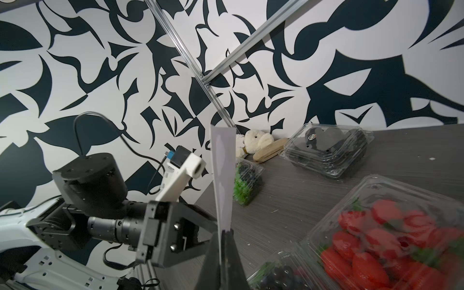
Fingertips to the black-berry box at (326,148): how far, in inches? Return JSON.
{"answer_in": 16.9}

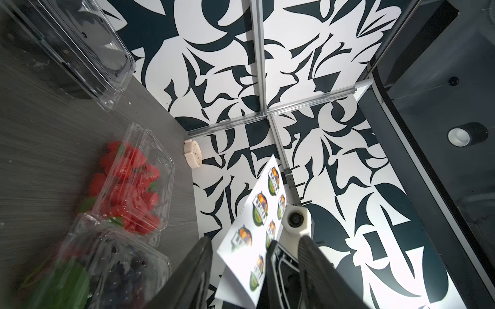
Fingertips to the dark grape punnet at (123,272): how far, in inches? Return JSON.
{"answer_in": 10.8}

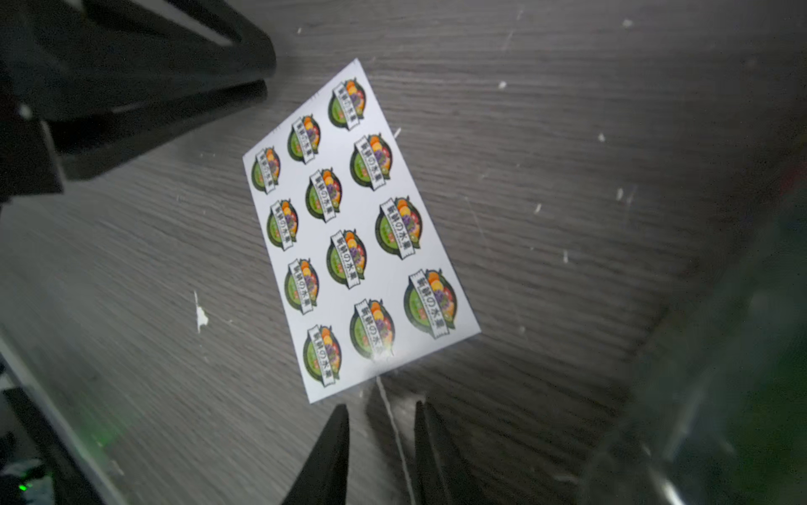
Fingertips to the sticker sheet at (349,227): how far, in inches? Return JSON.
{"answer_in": 2.6}

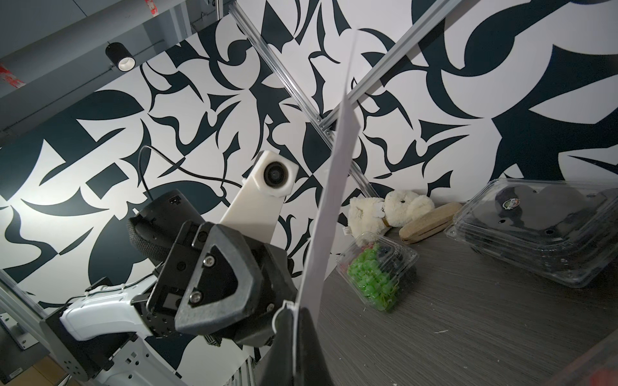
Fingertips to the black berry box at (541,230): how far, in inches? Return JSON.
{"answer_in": 15.7}

